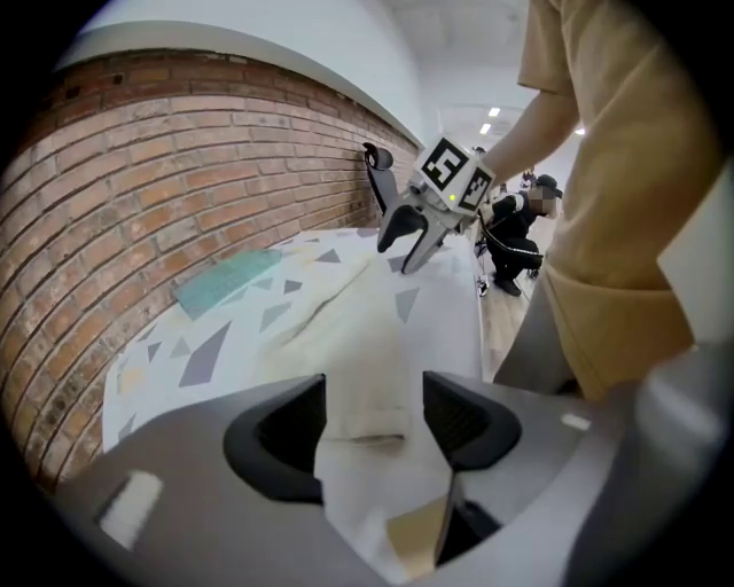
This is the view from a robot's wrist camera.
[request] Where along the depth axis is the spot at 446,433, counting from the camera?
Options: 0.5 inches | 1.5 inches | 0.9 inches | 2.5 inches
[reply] 2.5 inches
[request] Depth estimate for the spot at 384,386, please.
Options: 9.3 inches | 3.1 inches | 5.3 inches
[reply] 5.3 inches
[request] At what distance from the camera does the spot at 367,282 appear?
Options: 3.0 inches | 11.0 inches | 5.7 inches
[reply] 11.0 inches
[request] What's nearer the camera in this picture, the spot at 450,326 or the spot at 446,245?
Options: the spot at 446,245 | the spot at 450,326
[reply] the spot at 450,326
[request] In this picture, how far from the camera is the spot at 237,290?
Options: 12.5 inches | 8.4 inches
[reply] 12.5 inches
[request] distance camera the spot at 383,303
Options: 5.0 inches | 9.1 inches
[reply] 9.1 inches
